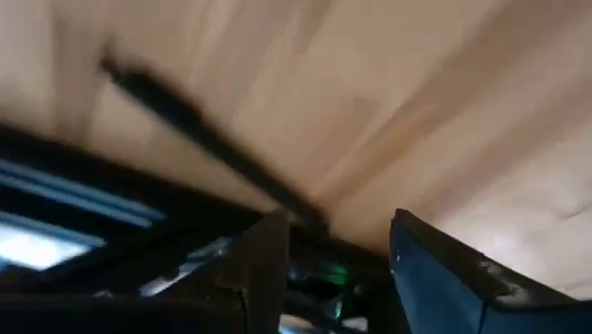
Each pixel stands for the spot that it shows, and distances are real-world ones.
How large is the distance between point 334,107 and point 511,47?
6.9 cm

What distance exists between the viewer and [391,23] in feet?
0.40

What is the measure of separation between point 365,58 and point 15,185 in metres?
0.19

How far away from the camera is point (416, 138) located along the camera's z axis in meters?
0.16

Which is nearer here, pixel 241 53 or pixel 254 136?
pixel 241 53

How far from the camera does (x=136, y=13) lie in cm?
12.9

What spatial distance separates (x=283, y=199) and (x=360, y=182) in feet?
0.14

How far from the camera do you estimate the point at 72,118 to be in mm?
171

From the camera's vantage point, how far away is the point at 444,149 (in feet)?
0.54

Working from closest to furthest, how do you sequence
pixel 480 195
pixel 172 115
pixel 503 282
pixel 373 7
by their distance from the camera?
pixel 503 282
pixel 373 7
pixel 172 115
pixel 480 195

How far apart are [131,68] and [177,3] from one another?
0.04 m

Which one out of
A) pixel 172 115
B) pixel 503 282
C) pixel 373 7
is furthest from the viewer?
pixel 172 115

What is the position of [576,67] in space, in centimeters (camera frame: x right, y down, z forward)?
(10.4, -3.7, 12.8)

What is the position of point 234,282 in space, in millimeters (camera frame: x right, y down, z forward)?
(-11, 21, 63)

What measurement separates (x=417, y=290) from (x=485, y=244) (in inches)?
6.55

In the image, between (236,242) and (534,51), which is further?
(534,51)

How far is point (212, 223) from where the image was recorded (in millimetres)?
201

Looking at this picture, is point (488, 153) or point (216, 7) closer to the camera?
point (216, 7)

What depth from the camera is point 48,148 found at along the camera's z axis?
18.1 cm

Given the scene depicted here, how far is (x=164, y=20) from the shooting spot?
5.11 inches

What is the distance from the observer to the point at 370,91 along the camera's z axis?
0.14 meters

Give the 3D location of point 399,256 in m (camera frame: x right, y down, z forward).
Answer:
(0.028, 0.024, 0.095)
